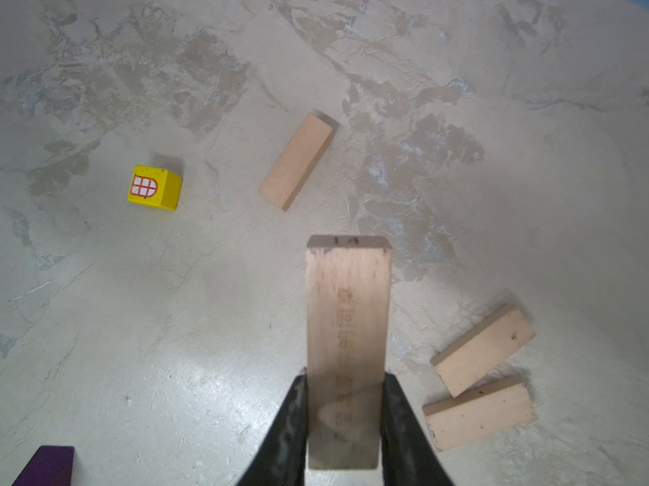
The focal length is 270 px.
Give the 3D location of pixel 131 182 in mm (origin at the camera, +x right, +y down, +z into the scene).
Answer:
(-169, -51, 255)

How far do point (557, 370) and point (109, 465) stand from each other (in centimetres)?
35.8

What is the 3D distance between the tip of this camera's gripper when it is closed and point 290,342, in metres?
0.14

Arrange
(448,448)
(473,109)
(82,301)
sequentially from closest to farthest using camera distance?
(448,448), (473,109), (82,301)

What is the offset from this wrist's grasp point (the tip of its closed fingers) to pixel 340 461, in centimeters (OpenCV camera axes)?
(-0.1, 0.9, -1.5)

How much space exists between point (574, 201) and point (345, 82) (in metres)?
0.21

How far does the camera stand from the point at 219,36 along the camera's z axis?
10.24 inches

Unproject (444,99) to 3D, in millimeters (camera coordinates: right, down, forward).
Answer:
(105, -116, 229)

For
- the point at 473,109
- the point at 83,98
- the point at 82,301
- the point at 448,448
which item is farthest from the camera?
the point at 83,98

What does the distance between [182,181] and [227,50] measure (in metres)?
0.12

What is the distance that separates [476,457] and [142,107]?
39.2cm

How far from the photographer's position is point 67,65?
275 mm

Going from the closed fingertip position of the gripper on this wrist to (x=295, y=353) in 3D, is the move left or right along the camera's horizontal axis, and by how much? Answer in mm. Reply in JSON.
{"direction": "left", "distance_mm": 28}

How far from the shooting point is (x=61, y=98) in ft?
0.89

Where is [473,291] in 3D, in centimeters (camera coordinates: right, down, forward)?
(11.9, 3.7, 21.2)

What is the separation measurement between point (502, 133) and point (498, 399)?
7.76 inches

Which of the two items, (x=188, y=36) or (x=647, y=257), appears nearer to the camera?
(x=647, y=257)

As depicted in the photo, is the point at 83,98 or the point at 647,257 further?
the point at 83,98

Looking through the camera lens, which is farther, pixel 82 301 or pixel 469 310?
pixel 82 301

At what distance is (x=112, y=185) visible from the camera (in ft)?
0.84

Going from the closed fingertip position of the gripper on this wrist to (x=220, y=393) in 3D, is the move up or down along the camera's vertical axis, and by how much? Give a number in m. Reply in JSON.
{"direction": "down", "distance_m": 0.064}

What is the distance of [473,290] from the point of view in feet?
0.70

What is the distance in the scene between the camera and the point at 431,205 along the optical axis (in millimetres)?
222

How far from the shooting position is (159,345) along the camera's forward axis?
0.24 metres

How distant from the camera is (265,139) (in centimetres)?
24.4

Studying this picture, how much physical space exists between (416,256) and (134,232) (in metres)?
0.24

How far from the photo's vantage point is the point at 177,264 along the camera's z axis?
242mm
